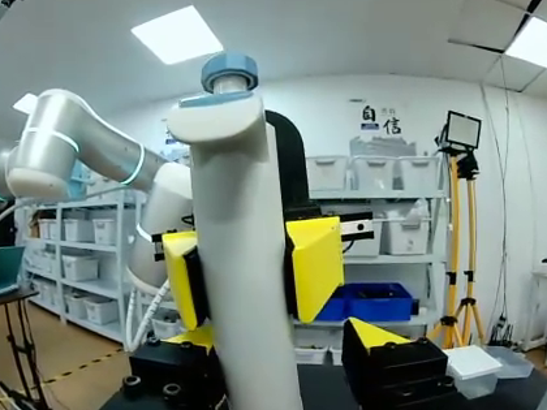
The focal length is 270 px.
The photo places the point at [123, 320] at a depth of 2.0 m.
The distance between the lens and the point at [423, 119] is 2.2 m.
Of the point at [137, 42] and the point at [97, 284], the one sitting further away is the point at [97, 284].
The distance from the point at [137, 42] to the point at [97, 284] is 2.3 m.
